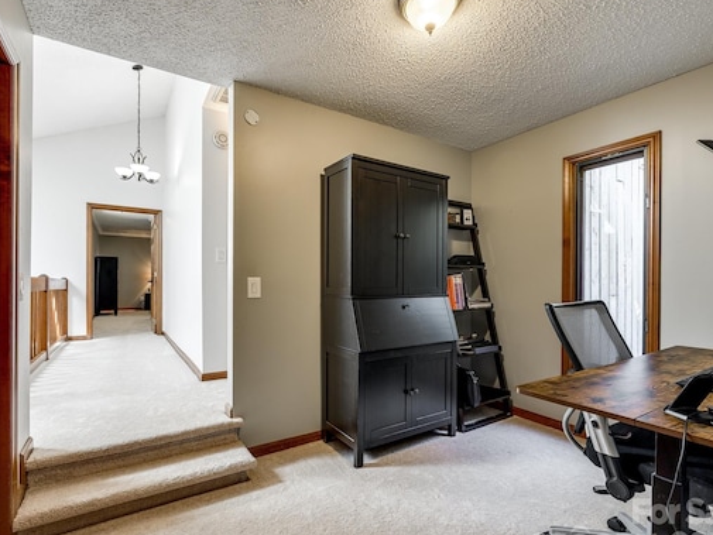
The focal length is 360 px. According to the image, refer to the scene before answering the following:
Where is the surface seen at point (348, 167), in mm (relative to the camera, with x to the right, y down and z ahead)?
(-68, -636, 2314)

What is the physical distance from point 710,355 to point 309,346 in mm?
2215

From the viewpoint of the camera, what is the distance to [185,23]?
174 cm

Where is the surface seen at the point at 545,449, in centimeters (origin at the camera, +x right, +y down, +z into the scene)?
(127, 125, 252)

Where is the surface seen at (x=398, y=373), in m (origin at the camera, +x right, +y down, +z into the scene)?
(0.27, 0.70, 2.37)

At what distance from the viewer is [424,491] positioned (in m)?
1.96

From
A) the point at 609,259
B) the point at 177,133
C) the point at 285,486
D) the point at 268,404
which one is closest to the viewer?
the point at 285,486

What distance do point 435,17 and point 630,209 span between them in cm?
202

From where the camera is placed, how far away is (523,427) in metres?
2.91

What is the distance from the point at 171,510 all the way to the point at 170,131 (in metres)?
5.15

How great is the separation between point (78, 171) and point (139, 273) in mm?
5958

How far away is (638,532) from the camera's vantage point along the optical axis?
160 centimetres

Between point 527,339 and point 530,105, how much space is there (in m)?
1.82

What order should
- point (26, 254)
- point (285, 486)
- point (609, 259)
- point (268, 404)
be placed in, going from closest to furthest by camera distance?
point (26, 254) < point (285, 486) < point (268, 404) < point (609, 259)

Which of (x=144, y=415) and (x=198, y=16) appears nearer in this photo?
(x=198, y=16)

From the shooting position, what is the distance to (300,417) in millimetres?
2442

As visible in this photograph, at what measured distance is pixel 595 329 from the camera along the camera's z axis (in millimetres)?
1950

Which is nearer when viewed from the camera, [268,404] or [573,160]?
[268,404]

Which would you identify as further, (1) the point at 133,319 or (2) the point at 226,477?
(1) the point at 133,319

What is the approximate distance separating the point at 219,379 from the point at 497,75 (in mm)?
3086

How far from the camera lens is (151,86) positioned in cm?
454

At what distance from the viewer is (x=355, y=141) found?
110 inches

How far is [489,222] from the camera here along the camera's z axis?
3426 mm
